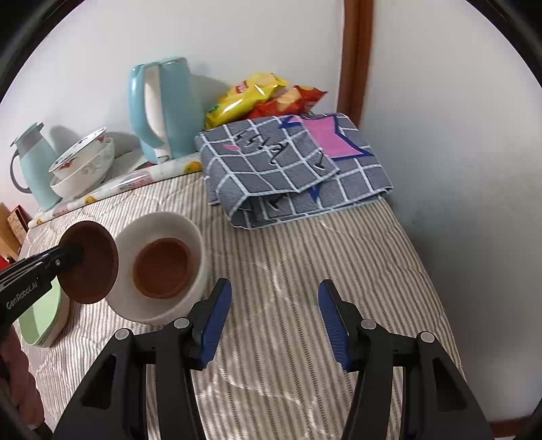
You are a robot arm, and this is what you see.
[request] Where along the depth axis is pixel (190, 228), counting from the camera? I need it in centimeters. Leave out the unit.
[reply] 19.8
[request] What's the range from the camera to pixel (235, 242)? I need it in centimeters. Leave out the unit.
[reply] 25.3
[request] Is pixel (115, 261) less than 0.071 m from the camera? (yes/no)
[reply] No
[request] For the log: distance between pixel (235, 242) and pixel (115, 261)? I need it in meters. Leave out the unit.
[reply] 0.147
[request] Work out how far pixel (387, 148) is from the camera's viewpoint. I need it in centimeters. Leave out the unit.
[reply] 40.9
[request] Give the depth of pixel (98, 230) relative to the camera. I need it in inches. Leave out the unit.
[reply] 5.1
